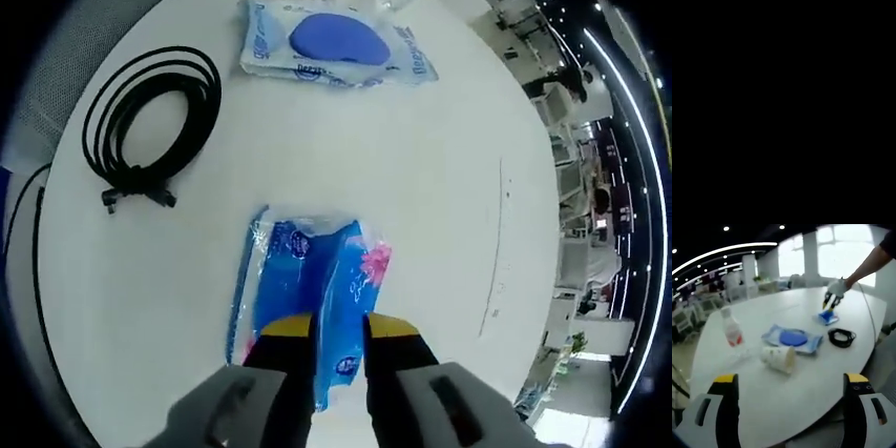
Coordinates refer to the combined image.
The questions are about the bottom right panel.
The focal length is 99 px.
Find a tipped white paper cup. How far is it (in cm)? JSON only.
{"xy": [778, 358], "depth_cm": 23.2}
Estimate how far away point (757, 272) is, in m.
5.254
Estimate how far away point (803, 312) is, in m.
0.598
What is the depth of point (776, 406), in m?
0.177
